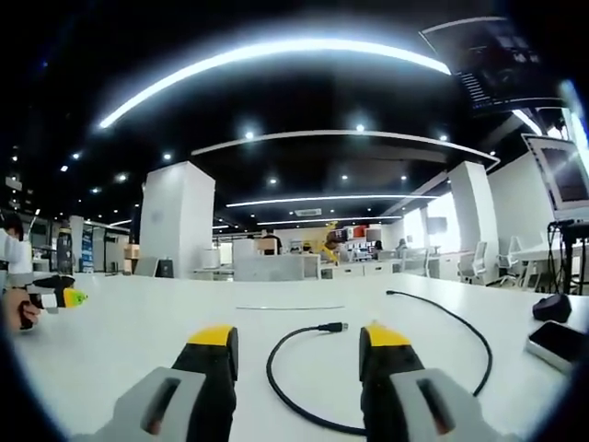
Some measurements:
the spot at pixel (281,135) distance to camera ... 2.64 metres
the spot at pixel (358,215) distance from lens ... 5.65 metres
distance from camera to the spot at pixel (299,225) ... 5.78 metres
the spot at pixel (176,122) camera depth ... 2.16 metres
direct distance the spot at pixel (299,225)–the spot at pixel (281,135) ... 3.38 metres
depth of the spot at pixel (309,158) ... 3.70 metres
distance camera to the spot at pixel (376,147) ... 3.23 metres
